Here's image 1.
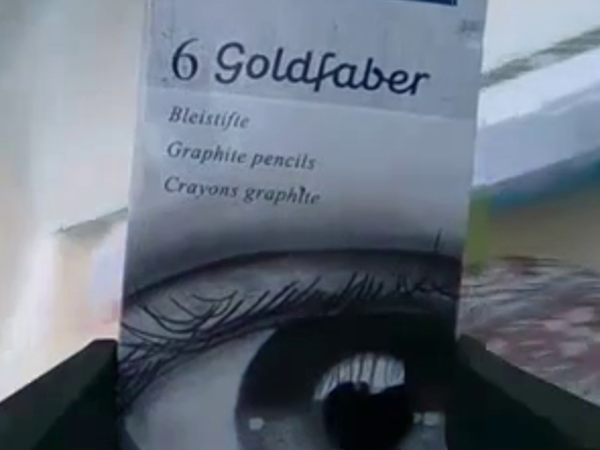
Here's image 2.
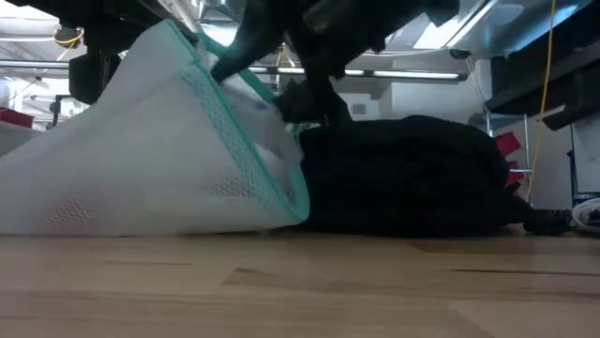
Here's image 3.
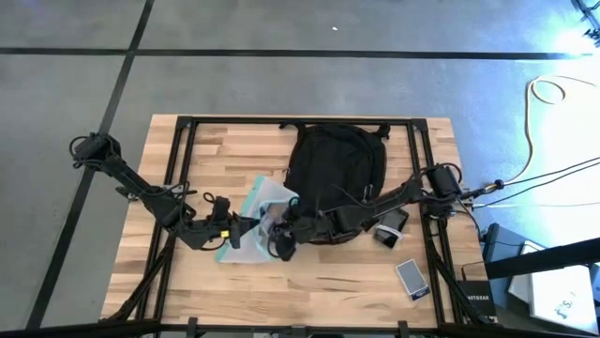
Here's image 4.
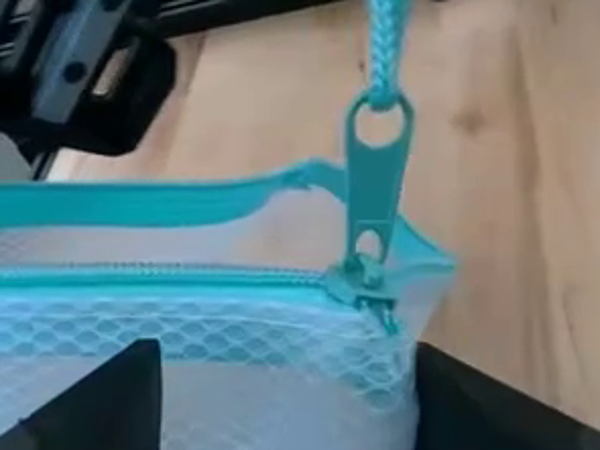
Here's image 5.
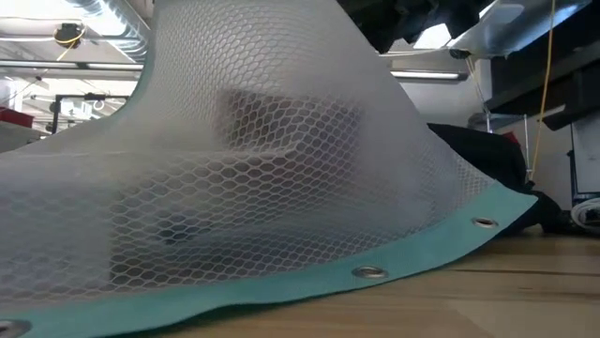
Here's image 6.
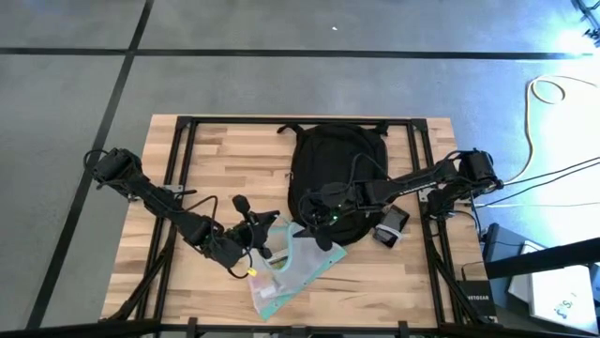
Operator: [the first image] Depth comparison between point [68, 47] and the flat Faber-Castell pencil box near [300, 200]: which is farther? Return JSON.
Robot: {"value": "point [68, 47]"}
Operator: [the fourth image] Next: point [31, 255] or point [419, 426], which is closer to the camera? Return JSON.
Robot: {"value": "point [419, 426]"}
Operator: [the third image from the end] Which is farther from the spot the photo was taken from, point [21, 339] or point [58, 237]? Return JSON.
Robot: {"value": "point [58, 237]"}
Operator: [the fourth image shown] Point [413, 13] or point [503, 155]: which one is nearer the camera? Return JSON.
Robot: {"value": "point [503, 155]"}
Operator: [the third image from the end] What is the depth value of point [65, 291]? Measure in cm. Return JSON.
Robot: {"value_cm": 11.2}
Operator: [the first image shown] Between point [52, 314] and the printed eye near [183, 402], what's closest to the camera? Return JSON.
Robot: {"value": "printed eye near [183, 402]"}
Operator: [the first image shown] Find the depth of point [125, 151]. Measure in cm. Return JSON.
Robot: {"value_cm": 29.6}
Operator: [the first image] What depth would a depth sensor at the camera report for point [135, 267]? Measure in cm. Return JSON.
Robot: {"value_cm": 9.3}
